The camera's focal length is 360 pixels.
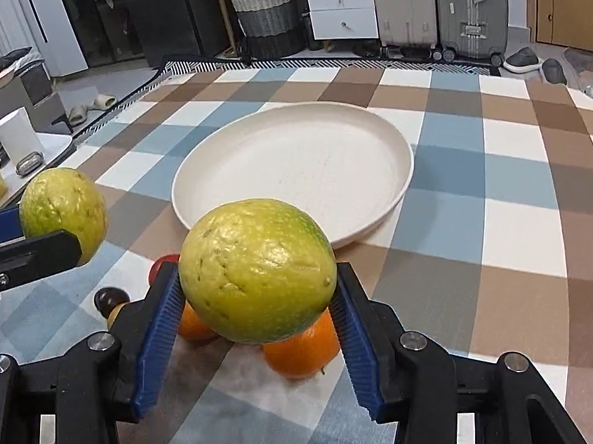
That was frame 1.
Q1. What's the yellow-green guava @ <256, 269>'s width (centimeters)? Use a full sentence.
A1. For the yellow-green guava @ <256, 269>, the width is 4.9 centimetres.

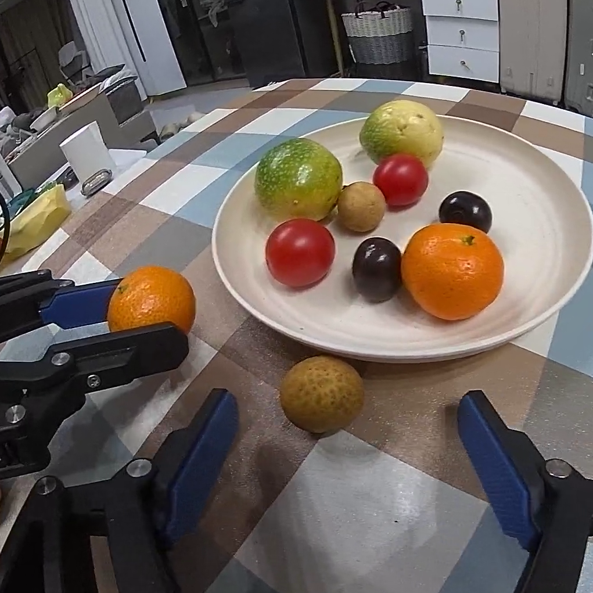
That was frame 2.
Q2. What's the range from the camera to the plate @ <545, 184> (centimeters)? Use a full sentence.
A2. The photo places the plate @ <545, 184> at a depth of 18.7 centimetres.

